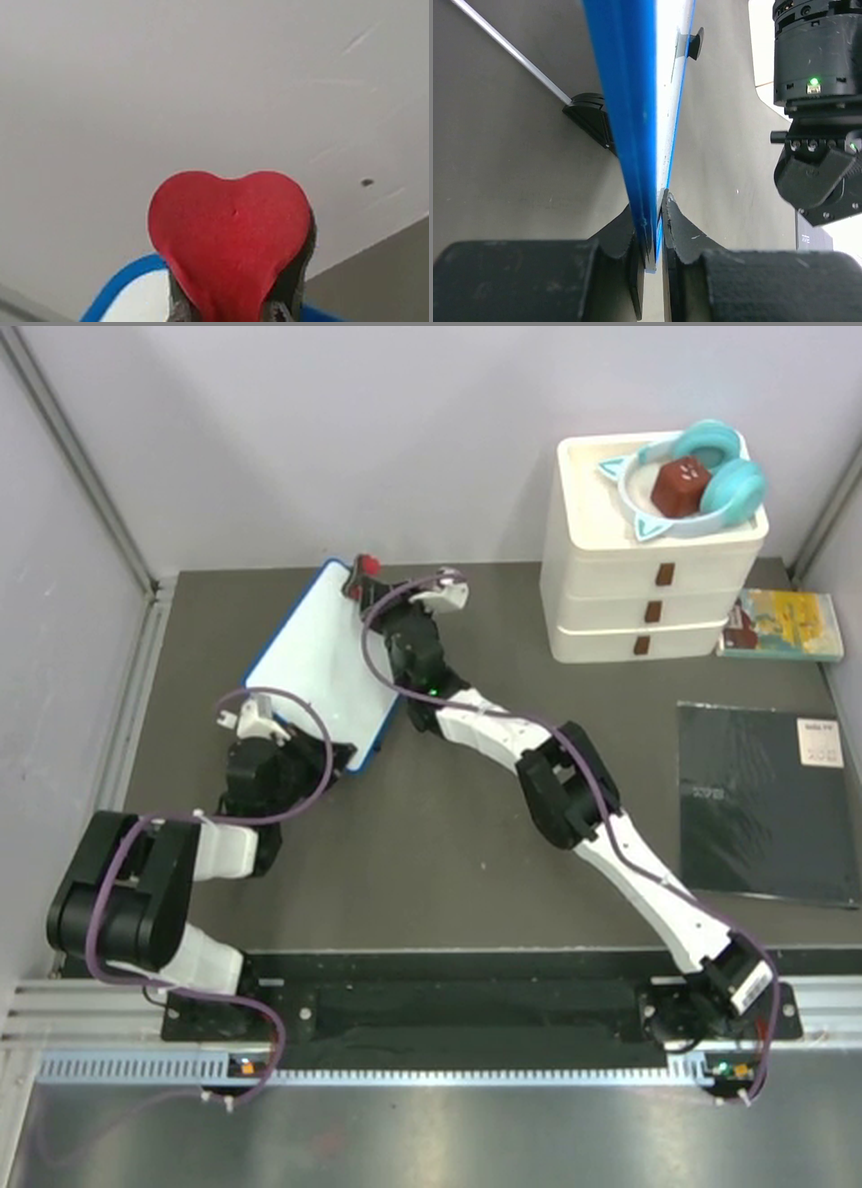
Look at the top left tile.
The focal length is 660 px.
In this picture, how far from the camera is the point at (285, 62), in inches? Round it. 12 in
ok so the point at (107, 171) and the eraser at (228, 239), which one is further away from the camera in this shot The point at (107, 171)
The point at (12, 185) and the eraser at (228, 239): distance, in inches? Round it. 13 in
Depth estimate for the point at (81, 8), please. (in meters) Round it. 0.31 m
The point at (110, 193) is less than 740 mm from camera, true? Yep
